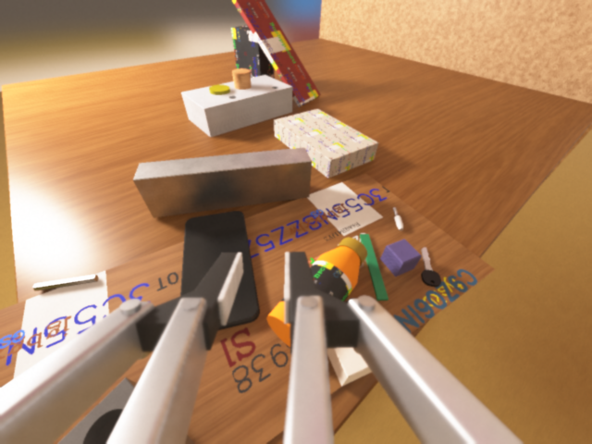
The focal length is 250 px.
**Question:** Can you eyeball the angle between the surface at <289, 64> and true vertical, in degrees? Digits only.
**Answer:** 45

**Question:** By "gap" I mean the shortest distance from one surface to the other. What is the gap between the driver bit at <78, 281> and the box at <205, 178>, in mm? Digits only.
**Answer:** 88

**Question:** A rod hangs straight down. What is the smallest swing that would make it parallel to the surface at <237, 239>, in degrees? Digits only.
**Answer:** 90

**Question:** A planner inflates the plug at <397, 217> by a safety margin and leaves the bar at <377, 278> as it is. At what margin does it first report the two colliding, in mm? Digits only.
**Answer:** 40

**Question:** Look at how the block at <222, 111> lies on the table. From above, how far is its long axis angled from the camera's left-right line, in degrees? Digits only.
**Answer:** 40

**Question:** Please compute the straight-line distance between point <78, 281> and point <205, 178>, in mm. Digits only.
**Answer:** 161

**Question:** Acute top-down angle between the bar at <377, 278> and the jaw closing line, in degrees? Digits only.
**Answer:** 90

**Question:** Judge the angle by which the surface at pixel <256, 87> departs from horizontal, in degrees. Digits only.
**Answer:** 1

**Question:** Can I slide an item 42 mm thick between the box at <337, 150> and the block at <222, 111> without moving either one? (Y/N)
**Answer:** Y.

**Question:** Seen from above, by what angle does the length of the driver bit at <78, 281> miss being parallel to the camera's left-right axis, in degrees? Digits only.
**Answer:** 12

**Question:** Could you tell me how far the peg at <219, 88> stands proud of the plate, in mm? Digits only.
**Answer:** 7

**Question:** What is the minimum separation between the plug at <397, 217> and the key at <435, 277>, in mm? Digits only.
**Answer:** 31

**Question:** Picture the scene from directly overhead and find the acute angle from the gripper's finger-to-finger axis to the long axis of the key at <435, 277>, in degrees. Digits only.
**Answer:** 77

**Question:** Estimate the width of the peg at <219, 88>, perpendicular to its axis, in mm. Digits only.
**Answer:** 40

